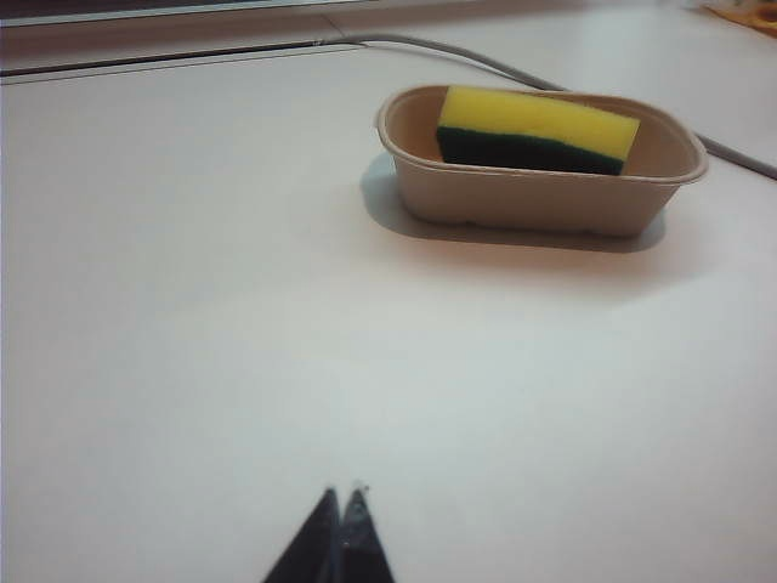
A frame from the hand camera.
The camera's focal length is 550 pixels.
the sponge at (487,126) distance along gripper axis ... 25.3cm
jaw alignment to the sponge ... 5.7cm right, 1.0cm up
